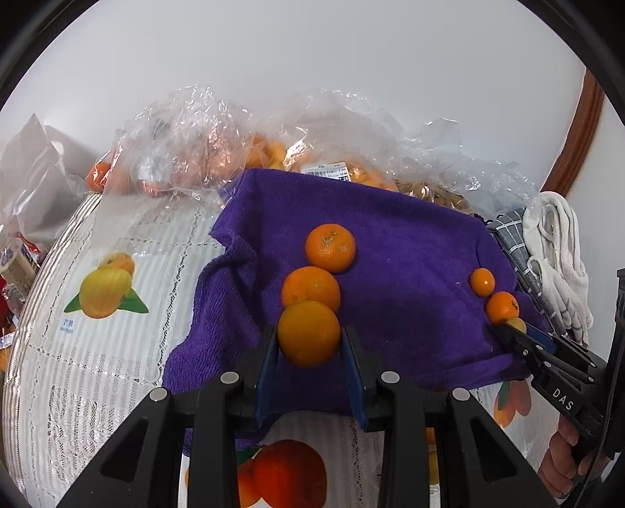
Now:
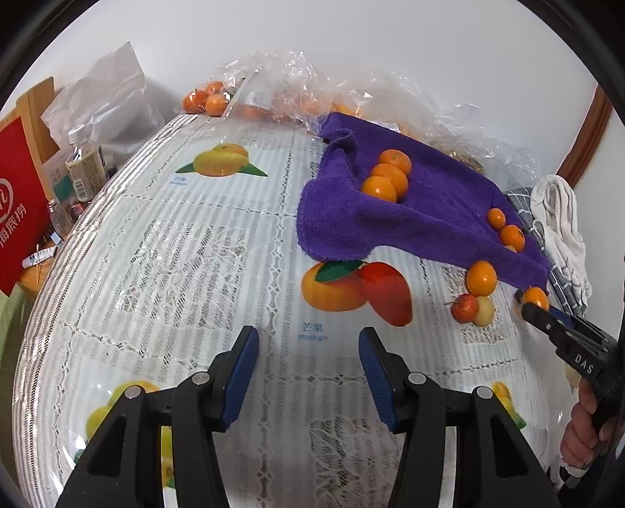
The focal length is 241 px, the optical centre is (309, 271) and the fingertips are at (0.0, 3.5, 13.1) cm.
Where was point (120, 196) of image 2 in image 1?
[26, 346]
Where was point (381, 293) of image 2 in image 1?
[280, 486]
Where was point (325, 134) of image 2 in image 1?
[214, 234]
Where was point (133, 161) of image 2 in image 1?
[37, 285]
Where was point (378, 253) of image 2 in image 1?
[284, 424]
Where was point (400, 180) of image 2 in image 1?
[324, 299]
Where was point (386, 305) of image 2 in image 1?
[287, 498]
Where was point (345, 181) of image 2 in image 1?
[204, 360]
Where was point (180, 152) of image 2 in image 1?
[70, 275]
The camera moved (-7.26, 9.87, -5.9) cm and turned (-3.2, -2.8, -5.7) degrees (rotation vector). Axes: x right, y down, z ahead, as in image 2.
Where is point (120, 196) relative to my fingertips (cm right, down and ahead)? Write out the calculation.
Same point in image 1: (26, 346)
Lens distortion: too large to triangulate
Estimated depth ≈ 15.7 cm
Right of the camera ≈ -16.8 cm
Down from the camera ≈ -6.7 cm
Offset = (right, down, depth) - fingertips = (-16.8, -6.7, 15.7) - (0.0, 3.5, 13.1) = (-16.8, -10.2, 2.6) cm
If I closed now, would that point be between the fingertips? no
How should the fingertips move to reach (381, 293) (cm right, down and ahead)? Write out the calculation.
Same point in image 1: (280, 486)
Lens distortion: too large to triangulate
Estimated depth ≈ 16.3 cm
Right of the camera ≈ 5.1 cm
Down from the camera ≈ 1.6 cm
Offset = (right, down, depth) - fingertips = (5.1, 1.6, 16.3) - (0.0, 3.5, 13.1) = (5.1, -1.9, 3.2) cm
If I closed now, would that point be between the fingertips? no
